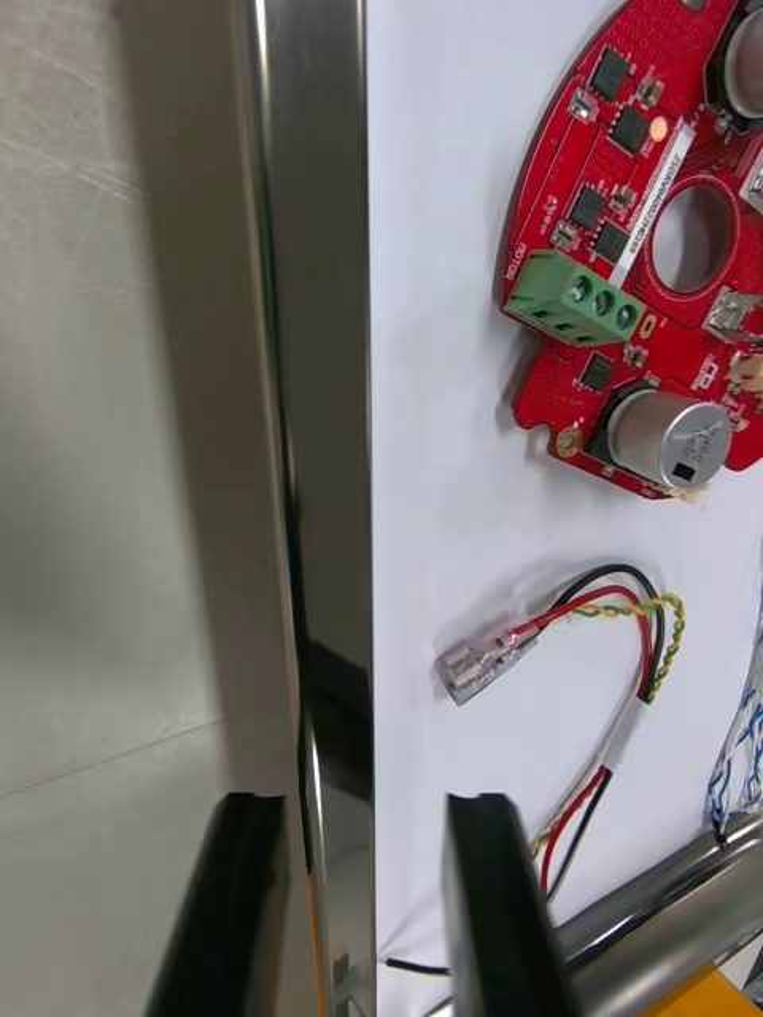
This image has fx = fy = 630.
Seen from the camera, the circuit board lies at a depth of 4 in.
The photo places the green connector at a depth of 4 in.
